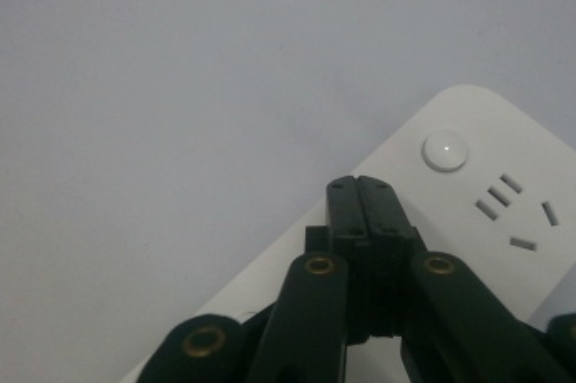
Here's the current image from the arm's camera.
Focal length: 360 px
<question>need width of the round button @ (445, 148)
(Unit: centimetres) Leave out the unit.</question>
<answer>1.4</answer>
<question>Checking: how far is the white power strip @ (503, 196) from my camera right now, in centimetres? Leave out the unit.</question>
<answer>11.4</answer>
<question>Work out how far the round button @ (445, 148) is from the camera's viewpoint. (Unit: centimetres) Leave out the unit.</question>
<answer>11.9</answer>
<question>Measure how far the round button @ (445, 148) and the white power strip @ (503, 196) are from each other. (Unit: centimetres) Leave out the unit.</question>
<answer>2.3</answer>
